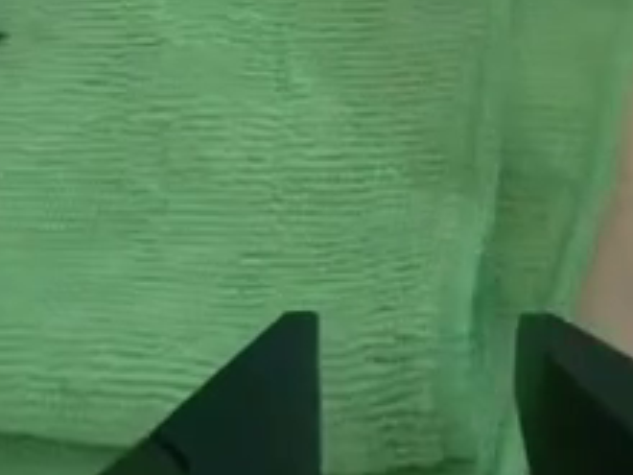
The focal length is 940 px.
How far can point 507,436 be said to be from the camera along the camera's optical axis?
0.14 meters

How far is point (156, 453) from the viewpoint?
0.07 metres

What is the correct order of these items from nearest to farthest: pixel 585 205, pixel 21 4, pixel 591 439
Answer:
1. pixel 591 439
2. pixel 585 205
3. pixel 21 4

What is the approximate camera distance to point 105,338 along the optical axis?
0.17 m

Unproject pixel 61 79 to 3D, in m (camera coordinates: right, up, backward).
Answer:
(-0.051, 0.032, -0.191)

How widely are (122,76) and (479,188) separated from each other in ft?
0.25

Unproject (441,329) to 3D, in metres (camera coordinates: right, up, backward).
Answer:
(0.019, -0.014, -0.145)

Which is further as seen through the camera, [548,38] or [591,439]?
[548,38]

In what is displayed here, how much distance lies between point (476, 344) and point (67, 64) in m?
0.10

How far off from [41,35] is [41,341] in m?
0.07

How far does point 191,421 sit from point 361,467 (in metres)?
0.07

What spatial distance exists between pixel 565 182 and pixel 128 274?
0.259 feet

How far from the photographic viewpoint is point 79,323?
16.8 cm

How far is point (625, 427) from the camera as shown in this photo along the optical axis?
0.254 feet

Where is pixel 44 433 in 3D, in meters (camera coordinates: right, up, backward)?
(-0.045, -0.033, -0.161)

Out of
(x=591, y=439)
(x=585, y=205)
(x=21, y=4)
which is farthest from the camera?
(x=21, y=4)

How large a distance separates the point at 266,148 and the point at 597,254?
0.06m

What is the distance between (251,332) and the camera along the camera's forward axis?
0.527 feet

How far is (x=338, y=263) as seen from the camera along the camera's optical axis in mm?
160

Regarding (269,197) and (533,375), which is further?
(269,197)

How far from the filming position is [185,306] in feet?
0.54

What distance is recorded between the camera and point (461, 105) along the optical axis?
0.532 ft

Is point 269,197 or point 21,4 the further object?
point 21,4
